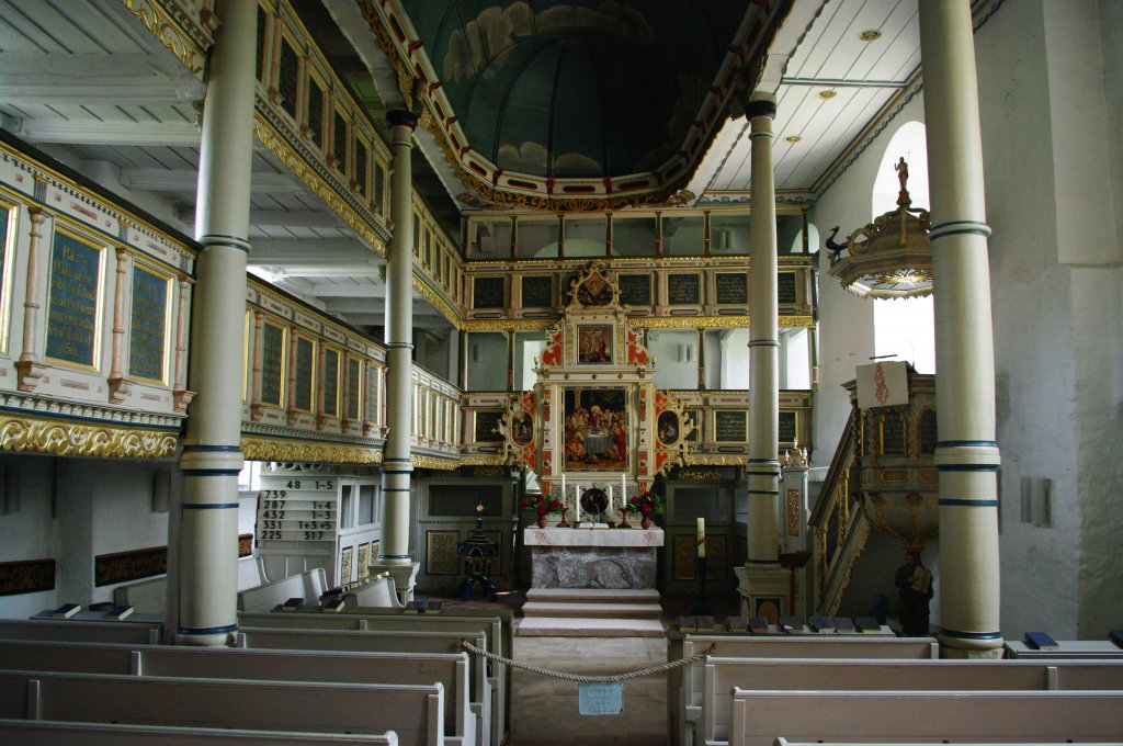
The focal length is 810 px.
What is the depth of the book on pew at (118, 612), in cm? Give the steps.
Endpoints: (106, 613), (133, 613)
Real span ≈ 21.4 cm
Apparent span = 133 − 106 = 27 px
Distance from the camera = focal length × real span ÷ apparent span = 810 × 21.4 ÷ 27 = 642.0 cm
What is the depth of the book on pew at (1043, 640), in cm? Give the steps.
Endpoints: (1024, 641), (1057, 642)
Real span ≈ 22.2 cm
Apparent span = √((1057 − 1024)² + (642 − 641)²) = 33 px
Distance from the camera = focal length × real span ÷ apparent span = 810 × 22.2 ÷ 33 = 544.9 cm
